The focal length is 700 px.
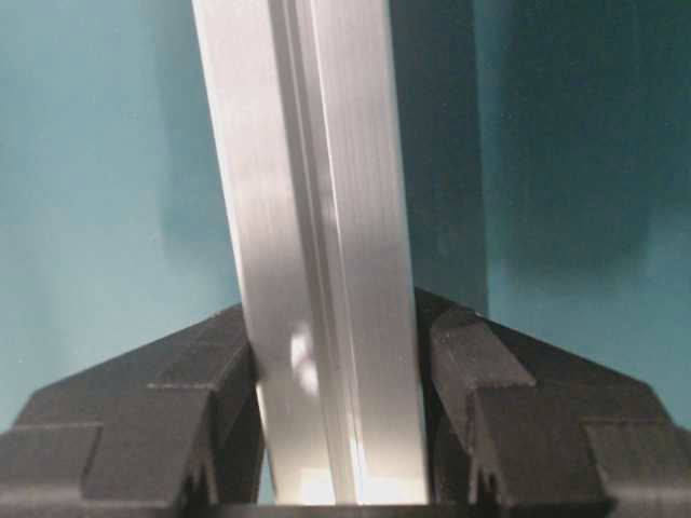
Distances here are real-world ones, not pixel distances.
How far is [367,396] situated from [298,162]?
41 millimetres

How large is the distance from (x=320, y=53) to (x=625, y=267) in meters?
0.102

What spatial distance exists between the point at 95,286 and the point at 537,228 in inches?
4.32

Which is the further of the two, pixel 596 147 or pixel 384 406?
pixel 596 147

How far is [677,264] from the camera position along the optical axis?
17.2cm

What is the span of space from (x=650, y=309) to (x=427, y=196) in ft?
0.209

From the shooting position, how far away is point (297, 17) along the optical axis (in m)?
0.106

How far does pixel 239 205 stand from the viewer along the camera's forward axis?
110 millimetres

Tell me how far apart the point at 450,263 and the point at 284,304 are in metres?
0.068

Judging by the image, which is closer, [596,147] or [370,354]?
[370,354]

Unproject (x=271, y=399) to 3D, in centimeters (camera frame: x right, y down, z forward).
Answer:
(-1.2, 2.2, 11.8)

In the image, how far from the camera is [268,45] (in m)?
0.104

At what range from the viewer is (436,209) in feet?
0.547

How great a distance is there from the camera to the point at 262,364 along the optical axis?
116mm

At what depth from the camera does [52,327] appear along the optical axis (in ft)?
0.590

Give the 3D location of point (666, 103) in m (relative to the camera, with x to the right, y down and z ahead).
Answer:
(0.074, -0.038, 0.159)

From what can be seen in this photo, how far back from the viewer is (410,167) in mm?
163

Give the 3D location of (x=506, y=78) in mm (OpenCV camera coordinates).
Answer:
(37, -43, 159)

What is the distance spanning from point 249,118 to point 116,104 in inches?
2.69

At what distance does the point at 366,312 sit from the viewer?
11.5cm
